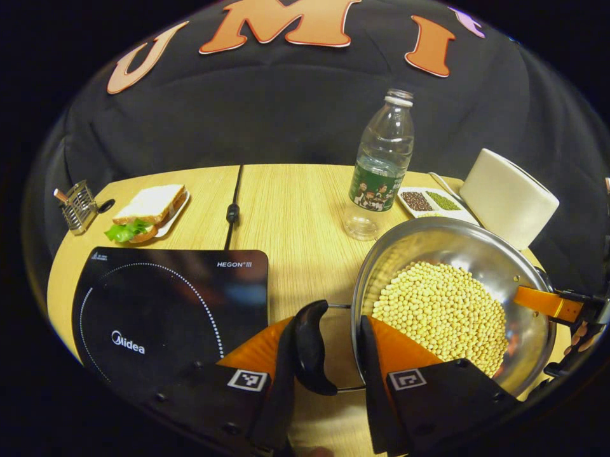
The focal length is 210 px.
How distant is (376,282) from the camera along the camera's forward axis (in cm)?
18.0

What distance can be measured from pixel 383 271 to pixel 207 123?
543 mm

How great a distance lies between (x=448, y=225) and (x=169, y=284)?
295 mm

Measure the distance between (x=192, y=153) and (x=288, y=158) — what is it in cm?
28.3

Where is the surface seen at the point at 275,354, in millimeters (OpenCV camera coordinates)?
(-18, 76, 89)

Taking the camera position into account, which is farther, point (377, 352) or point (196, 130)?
point (196, 130)

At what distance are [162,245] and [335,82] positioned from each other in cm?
52.5

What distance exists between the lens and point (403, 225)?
0.605 ft

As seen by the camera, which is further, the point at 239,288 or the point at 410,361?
the point at 239,288

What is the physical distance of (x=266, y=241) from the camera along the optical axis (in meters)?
0.270

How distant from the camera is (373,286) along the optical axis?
176 mm

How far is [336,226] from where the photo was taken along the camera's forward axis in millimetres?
298

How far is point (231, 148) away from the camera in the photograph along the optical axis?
487mm

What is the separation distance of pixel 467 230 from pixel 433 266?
0.068m

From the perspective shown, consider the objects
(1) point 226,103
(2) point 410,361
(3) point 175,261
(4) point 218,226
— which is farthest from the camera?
(1) point 226,103

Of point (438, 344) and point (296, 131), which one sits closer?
point (438, 344)

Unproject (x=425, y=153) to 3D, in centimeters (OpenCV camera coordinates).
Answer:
(37.2, -27.4, 51.7)

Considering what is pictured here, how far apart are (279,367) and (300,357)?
0.064ft

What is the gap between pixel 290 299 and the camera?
20.4 centimetres

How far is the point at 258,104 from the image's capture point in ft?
1.317

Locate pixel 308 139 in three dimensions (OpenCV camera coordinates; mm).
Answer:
(4, -268, 490)

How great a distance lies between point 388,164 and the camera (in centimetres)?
18.7

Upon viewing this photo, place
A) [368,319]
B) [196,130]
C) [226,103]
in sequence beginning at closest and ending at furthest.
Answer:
[368,319]
[226,103]
[196,130]
